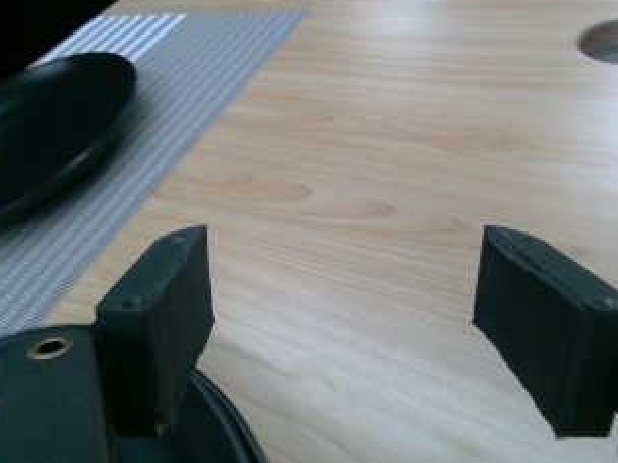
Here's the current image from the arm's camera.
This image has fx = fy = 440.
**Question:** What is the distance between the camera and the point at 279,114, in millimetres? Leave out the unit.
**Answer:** 303

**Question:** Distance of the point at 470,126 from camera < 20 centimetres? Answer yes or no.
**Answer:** no

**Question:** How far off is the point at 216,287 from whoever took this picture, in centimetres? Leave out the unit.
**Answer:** 22.2

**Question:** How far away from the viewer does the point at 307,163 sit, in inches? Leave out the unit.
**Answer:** 10.4

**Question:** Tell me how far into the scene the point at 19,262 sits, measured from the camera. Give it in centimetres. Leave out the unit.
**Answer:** 27.3

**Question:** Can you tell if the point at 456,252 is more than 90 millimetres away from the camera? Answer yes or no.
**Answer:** yes

